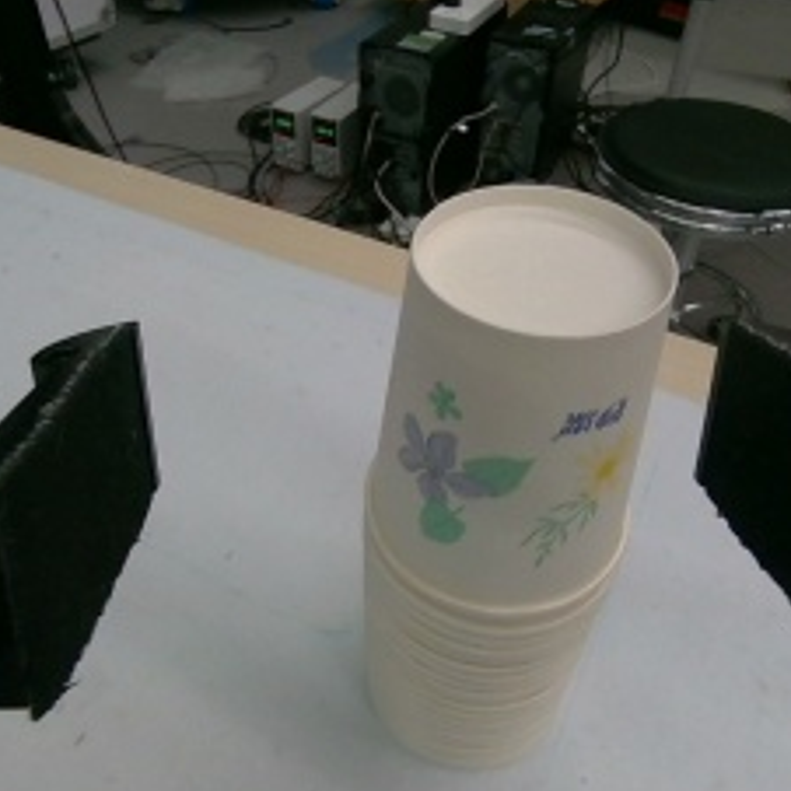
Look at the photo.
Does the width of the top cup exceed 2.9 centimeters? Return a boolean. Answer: true
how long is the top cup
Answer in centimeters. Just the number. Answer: 10.0
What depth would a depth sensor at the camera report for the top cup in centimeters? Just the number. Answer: 14.8
